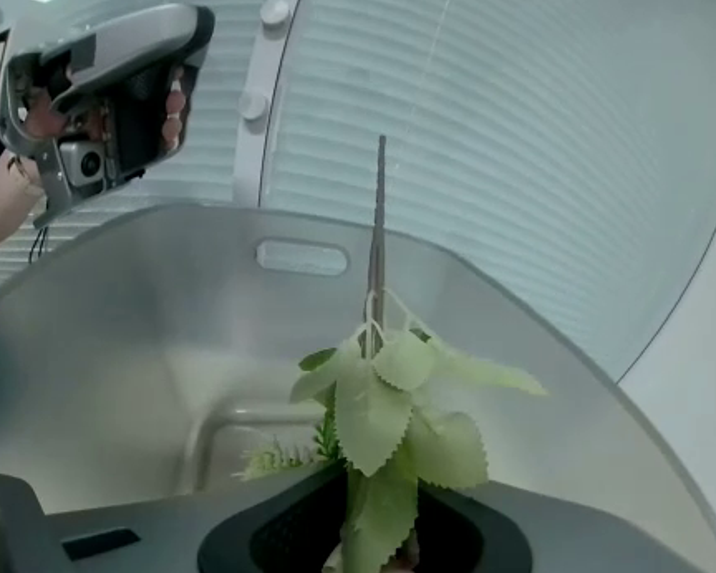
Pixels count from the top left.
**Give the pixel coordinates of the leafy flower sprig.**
(393, 406)

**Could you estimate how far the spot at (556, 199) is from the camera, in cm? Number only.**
34.3

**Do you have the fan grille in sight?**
No

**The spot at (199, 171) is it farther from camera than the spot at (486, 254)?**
No

